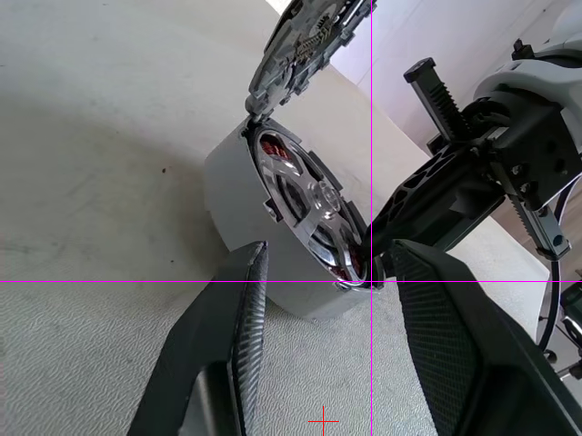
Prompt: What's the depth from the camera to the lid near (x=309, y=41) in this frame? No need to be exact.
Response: Approximately 135 mm

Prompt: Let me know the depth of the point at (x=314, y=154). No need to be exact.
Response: Approximately 214 mm

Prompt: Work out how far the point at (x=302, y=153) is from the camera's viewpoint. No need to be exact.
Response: Approximately 198 mm

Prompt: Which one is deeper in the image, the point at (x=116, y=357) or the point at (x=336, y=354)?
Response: The point at (x=336, y=354)

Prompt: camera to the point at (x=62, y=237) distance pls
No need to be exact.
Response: Approximately 119 mm

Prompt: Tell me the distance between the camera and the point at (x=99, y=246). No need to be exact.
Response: Approximately 124 mm

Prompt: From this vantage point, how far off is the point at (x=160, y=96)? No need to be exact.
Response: Approximately 221 mm

